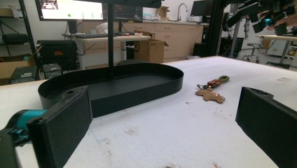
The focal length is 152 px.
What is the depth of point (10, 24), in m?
2.27
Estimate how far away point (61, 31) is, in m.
2.59
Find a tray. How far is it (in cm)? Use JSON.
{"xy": [115, 87], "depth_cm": 33.6}
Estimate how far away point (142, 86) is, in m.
0.35
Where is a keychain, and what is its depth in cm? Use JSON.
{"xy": [211, 92], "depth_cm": 31.5}
